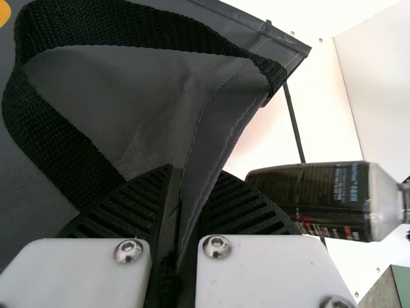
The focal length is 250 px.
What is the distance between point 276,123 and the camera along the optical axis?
1.743 ft

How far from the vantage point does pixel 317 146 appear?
61.0 centimetres

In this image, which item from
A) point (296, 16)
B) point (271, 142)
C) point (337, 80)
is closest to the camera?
point (271, 142)

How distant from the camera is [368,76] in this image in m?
0.701

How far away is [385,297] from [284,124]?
253.8cm

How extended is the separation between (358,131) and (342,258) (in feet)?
1.216

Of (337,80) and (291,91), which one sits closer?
(291,91)

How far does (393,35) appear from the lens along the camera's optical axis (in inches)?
25.41

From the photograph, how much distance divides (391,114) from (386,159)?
0.127 m

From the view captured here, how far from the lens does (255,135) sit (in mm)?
489

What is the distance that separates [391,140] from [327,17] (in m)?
0.372

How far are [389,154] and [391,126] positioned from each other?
7.7 cm

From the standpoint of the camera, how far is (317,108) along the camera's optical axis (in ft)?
2.095

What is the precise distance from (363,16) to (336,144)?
0.356 meters

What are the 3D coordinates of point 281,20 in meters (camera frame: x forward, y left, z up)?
(0.598, -0.185, 0.313)

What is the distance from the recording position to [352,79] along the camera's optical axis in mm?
735

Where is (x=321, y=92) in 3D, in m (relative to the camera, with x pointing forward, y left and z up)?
(0.663, -0.310, 0.153)

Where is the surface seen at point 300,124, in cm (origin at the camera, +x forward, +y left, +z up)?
(58.4, -22.4, 5.9)

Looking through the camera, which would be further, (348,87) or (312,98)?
(348,87)

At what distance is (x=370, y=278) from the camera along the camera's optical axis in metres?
0.663

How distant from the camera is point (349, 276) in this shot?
0.606 m

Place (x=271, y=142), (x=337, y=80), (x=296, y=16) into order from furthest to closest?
(x=337, y=80) > (x=296, y=16) > (x=271, y=142)
